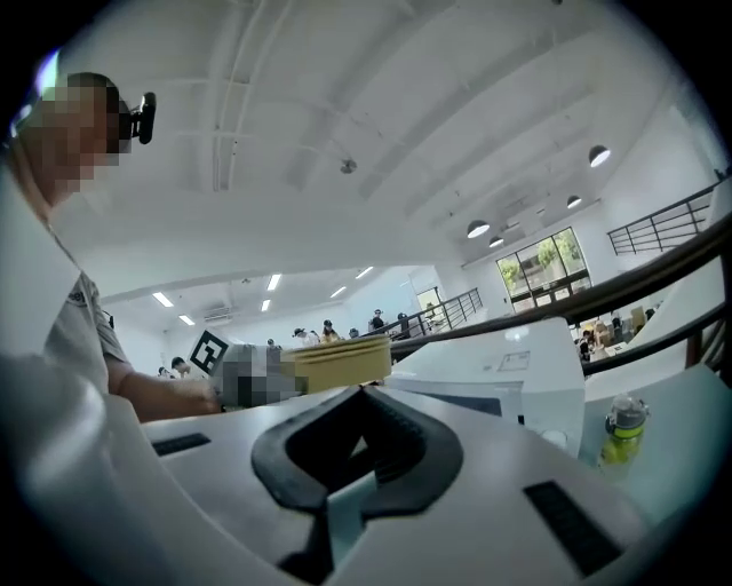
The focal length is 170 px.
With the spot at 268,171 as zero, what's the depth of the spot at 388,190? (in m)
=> 1.31 m
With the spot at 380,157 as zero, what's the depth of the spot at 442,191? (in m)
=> 1.09 m
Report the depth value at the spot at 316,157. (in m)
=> 2.04 m
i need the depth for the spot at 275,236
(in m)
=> 2.09 m
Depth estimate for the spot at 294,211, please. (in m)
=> 2.36 m
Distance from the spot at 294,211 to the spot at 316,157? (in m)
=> 0.86 m
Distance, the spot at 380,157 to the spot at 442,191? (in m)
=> 1.94 m
